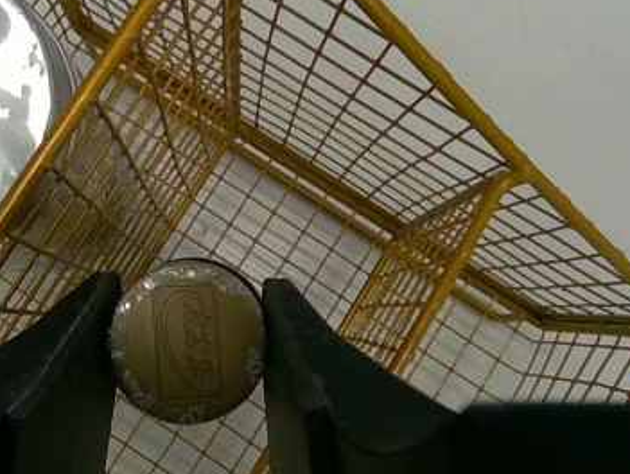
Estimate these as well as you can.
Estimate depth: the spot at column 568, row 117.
13.4 inches.

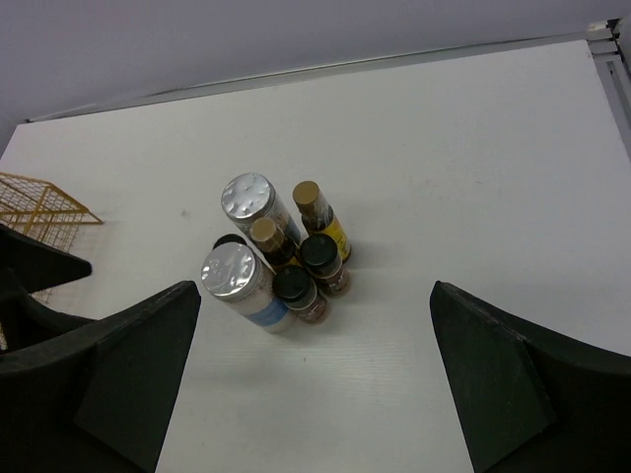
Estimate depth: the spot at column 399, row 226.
20.2 inches.

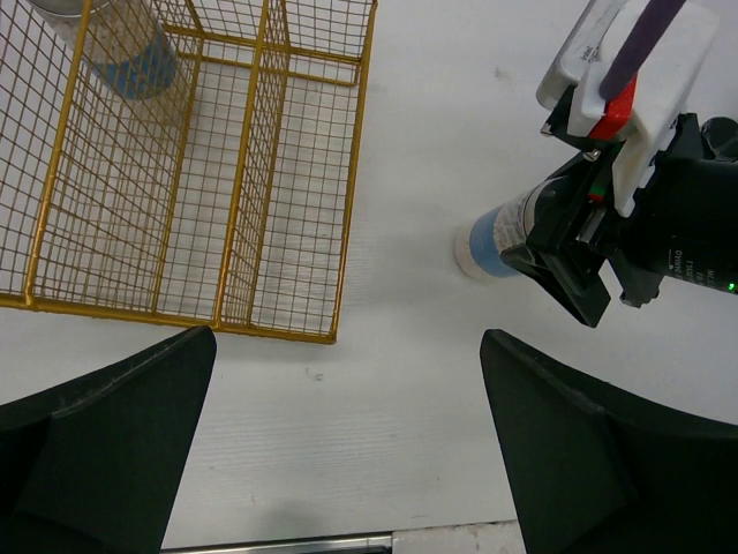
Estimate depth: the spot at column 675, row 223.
7.5 inches.

